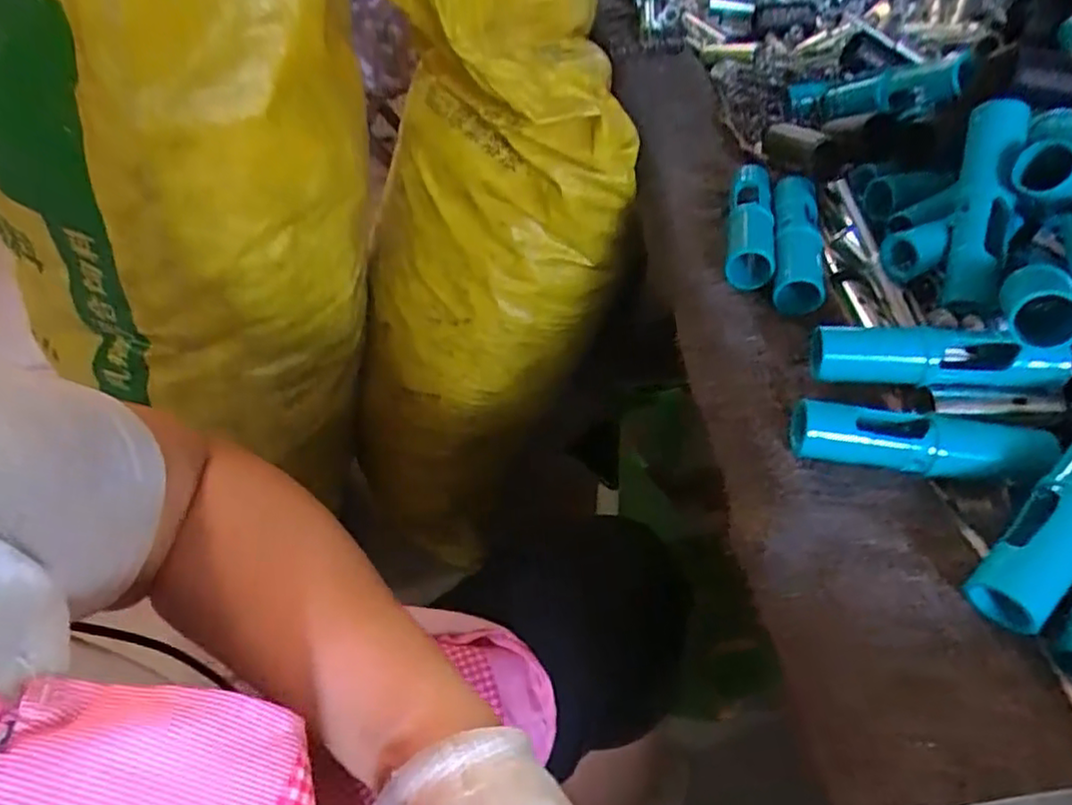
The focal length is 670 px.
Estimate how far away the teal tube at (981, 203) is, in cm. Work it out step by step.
Endpoints: (1003, 98), (968, 308)
True span ~ 12.2 cm
Span in pixels = sqrt((1003 - 968)**2 + (308 - 98)**2) = 213 px
Distance from the camera = focal length * true span / span in pixels = 670 * 12.2 / 213 = 38.4 cm
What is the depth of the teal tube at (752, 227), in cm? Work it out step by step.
Endpoints: (750, 164), (749, 291)
True span ~ 8.8 cm
Span in pixels = sqrt((750 - 749)**2 + (291 - 164)**2) = 127 px
Distance from the camera = focal length * true span / span in pixels = 670 * 8.8 / 127 = 46.4 cm
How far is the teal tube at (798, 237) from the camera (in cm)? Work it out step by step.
Endpoints: (799, 176), (798, 316)
True span ~ 9.5 cm
Span in pixels = sqrt((799 - 798)**2 + (316 - 176)**2) = 140 px
Distance from the camera = focal length * true span / span in pixels = 670 * 9.5 / 140 = 45.5 cm
